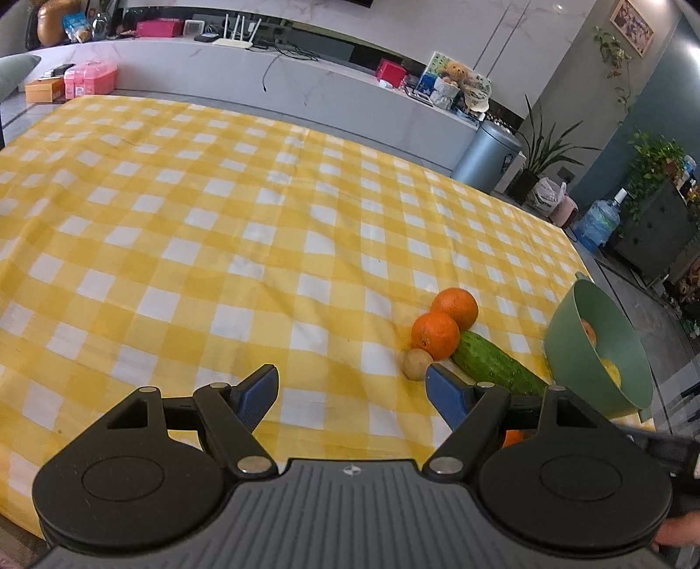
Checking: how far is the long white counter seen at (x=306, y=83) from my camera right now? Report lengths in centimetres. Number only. 141
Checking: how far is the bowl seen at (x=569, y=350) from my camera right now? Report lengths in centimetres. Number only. 30
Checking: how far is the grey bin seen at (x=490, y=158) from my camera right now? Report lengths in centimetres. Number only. 149
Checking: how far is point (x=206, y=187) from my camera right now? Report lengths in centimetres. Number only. 34
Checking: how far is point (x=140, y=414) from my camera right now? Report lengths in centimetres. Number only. 8
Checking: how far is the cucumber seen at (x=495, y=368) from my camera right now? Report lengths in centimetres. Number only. 28
